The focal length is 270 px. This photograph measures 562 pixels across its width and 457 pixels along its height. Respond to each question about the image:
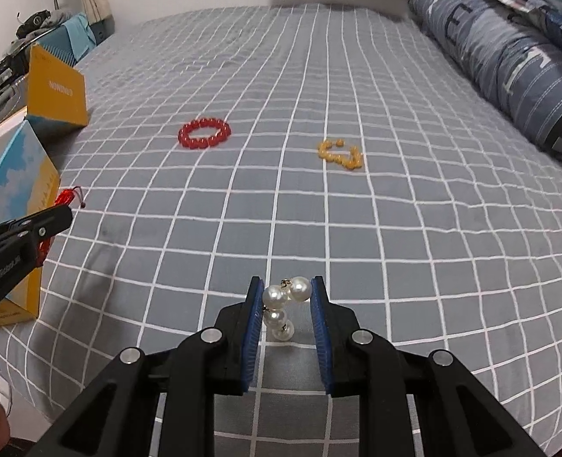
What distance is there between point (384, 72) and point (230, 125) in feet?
1.354

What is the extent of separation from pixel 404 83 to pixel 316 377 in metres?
0.576

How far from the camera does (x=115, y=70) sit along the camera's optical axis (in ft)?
2.082

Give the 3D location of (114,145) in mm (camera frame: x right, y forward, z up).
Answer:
(-266, 349, 129)

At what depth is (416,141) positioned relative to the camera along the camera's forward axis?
1.075 feet

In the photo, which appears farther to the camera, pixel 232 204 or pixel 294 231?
pixel 232 204

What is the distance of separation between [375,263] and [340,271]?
0.033 meters

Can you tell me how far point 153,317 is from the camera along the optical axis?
0.641 feet

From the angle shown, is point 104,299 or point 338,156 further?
point 338,156

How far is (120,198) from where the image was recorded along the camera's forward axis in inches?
10.83

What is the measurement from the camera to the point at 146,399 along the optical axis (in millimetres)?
56

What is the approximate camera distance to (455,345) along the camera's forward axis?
0.170 metres

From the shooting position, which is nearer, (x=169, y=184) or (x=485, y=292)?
(x=485, y=292)

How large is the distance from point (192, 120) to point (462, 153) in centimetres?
40.3

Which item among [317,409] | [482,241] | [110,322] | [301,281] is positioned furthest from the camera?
[482,241]

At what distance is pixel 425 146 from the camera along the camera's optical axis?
0.321 meters

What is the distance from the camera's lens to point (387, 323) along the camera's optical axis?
0.624 ft

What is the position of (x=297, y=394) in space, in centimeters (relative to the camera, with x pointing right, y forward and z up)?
(1.1, 16.0, -11.6)

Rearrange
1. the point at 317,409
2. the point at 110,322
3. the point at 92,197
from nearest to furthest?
the point at 317,409, the point at 110,322, the point at 92,197

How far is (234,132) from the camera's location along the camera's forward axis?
34.7cm

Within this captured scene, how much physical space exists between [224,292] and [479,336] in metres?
0.226

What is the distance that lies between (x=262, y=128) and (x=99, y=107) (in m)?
0.439

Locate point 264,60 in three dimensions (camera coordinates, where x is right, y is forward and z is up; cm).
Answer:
(-4.4, 55.1, 40.1)
